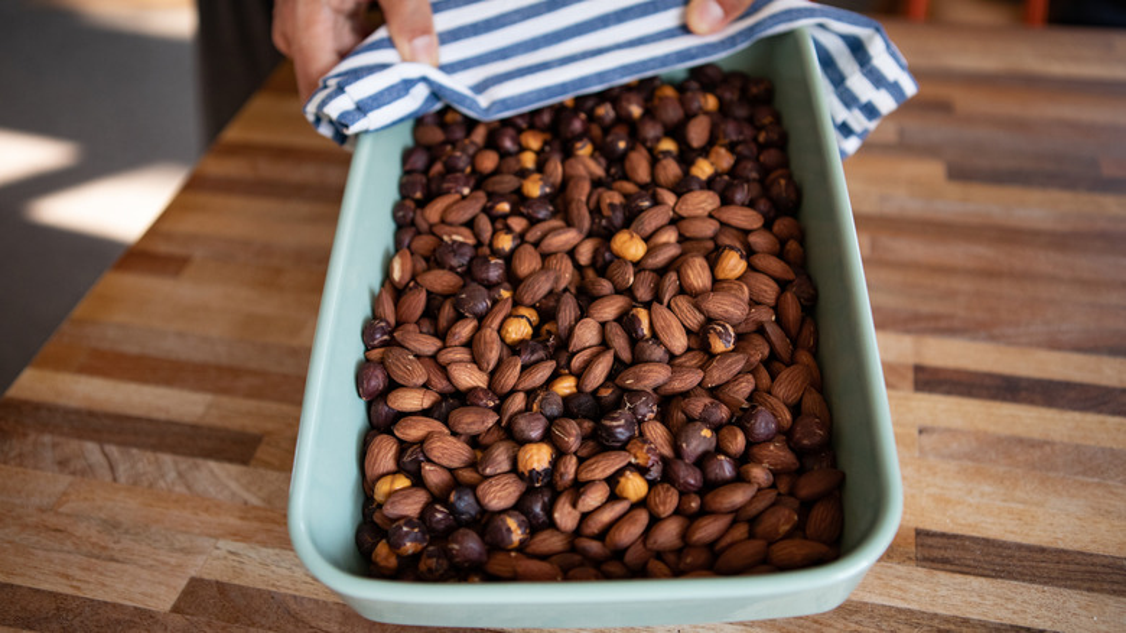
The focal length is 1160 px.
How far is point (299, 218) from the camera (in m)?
0.664
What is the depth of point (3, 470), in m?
0.535
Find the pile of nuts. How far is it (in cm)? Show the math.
Pixel: (599, 347)
Endpoints: (534, 577), (695, 70)
Apparent size = √((695 - 534)² + (577 - 70)²) = 532 px
True size ≈ 22.7 cm
Distance from the camera = focal length · true size / apparent size = 1160 · 22.7 / 532 = 49.5 cm
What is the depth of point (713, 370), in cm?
48.2
